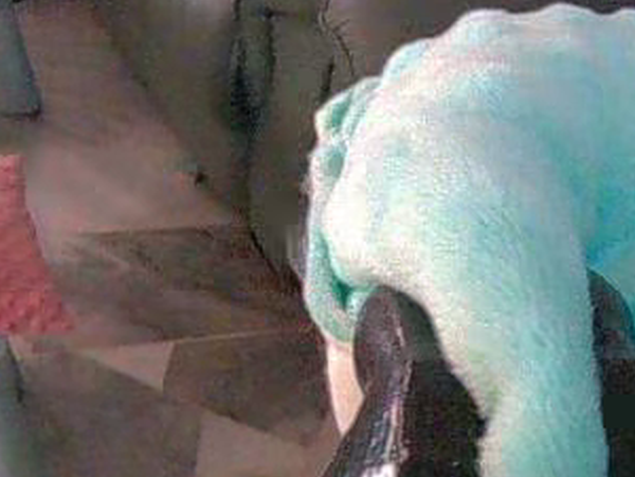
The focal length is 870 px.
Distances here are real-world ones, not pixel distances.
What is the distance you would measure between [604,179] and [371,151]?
0.032 metres

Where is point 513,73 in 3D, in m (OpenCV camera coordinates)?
(0.023, -0.020, 0.102)

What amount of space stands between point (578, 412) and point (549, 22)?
93 mm

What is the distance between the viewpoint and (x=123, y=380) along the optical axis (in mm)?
1324

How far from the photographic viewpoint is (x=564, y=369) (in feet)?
0.208

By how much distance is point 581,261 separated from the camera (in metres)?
0.075

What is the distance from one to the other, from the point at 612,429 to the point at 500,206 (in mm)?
22

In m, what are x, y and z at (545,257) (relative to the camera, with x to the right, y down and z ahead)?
(0.019, 0.002, 0.071)

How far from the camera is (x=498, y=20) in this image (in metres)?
0.138

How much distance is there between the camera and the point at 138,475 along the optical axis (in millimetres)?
1178

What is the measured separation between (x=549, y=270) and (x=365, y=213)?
2.3 cm

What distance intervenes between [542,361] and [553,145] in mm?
38

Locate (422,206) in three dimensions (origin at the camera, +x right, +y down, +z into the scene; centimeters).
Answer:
(1.0, -0.3, 7.9)

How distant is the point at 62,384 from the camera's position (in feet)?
4.298

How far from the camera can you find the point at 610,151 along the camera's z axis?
0.348 ft

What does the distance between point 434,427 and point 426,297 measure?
0.048ft

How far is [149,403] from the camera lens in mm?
1285

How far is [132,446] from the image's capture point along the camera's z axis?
48.00 inches
